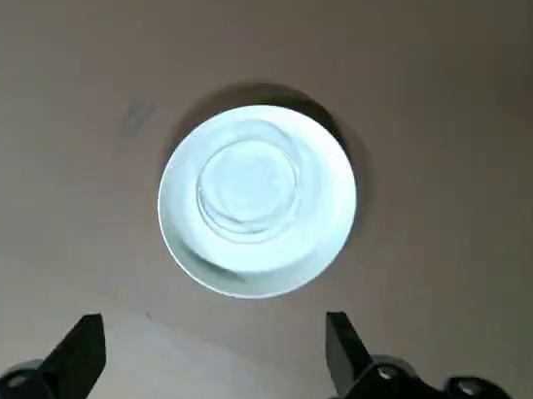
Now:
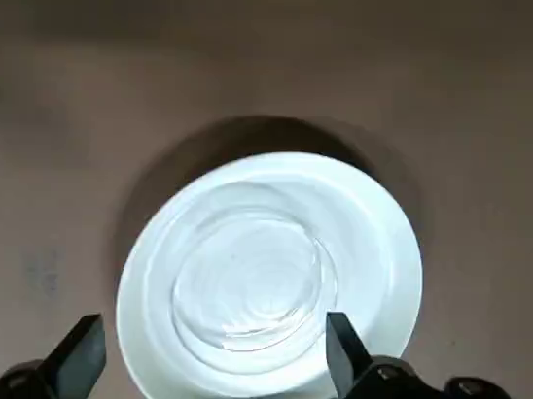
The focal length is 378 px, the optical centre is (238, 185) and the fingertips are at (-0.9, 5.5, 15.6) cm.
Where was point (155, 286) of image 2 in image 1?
[194, 160]
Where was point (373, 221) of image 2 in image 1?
[335, 185]
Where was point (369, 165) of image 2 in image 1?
[347, 147]
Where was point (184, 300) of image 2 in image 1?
[205, 178]
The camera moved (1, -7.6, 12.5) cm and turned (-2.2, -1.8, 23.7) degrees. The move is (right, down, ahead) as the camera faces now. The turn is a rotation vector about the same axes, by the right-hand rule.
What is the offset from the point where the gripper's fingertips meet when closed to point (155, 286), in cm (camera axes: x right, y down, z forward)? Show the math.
Match in image 1: (194, 160)
Lens distortion: small
With the camera's turn undone = (194, 160) rotated by (2.2, 1.8, -23.7) degrees = (196, 163)
Parallax in y = 163 - 286 = -123 px
Pixels from centre = 163 - 185 = -22 px
Depth = (focal length * move down - pixels from centre * move ahead) / parallax = (378 * (-7.6) - (-22) * 12.5) / (-123) = (-2872.8 - (-275)) / (-123) = -2597.8 / (-123) = 21.1 cm
Right of the camera = (x - centre x) * depth / focal length = (155 - 238) * 21.1 / 378 = -4.6 cm
Down from the camera = (y - centre y) * depth / focal length = (286 - 185) * 21.1 / 378 = 5.6 cm
From the fingertips = (right, down, depth) - fingertips = (-4.6, 5.6, 21.1) - (-0.9, 5.5, 15.6) = (-3.7, 0.1, 5.5) cm
Between the fingers? no
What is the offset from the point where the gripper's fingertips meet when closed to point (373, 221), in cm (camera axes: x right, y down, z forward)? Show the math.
Match in image 1: (335, 185)
Lens distortion: small
With the camera's turn undone = (335, 185) rotated by (2.2, 1.8, -23.7) degrees = (336, 129)
Parallax in y = 129 - 221 = -92 px
Pixels from centre = 129 - 185 = -56 px
Depth = (focal length * move down - pixels from centre * move ahead) / parallax = (378 * (-7.6) - (-56) * 12.5) / (-92) = (-2872.8 - (-700)) / (-92) = -2172.8 / (-92) = 23.6 cm
Right of the camera = (x - centre x) * depth / focal length = (373 - 238) * 23.6 / 378 = 8.4 cm
Down from the camera = (y - centre y) * depth / focal length = (221 - 185) * 23.6 / 378 = 2.2 cm
From the fingertips = (right, down, depth) - fingertips = (8.4, 2.2, 23.6) - (-0.9, 5.5, 15.6) = (9.3, -3.3, 8.0) cm
Between the fingers? no
